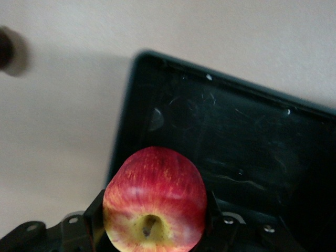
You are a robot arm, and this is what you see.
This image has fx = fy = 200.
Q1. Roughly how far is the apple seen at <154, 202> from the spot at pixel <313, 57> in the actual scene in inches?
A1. 9.9

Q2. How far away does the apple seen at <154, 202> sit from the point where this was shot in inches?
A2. 4.6

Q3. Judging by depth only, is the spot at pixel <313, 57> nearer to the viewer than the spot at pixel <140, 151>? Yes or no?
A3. no

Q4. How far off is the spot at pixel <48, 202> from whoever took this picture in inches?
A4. 14.1

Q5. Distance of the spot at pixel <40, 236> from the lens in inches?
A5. 3.9

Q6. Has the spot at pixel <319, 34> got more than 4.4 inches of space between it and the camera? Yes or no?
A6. yes

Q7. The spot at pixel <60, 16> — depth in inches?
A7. 10.3

